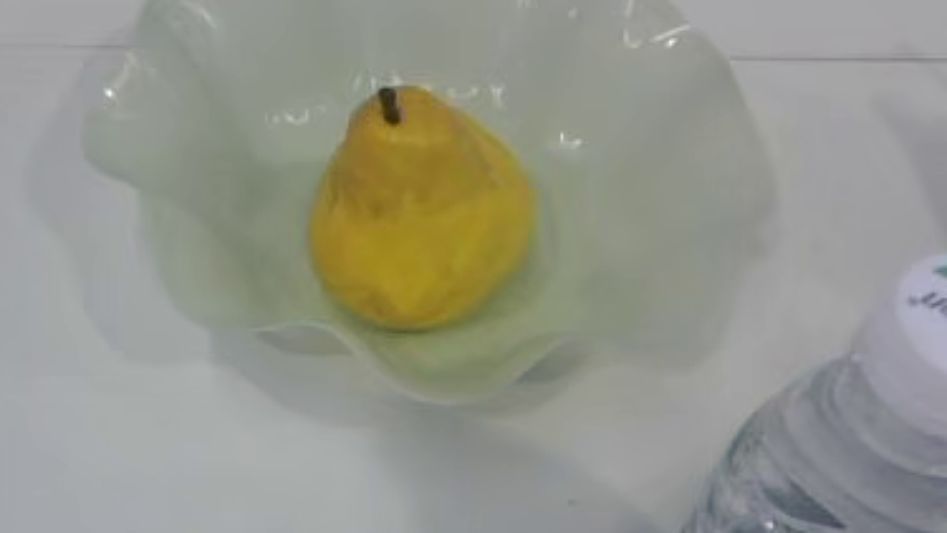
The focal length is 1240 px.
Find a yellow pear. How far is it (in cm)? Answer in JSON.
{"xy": [422, 215], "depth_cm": 37.0}
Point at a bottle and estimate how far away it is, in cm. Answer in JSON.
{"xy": [857, 481], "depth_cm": 24.1}
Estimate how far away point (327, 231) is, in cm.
38.2
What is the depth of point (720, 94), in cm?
43.5
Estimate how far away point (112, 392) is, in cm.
38.8
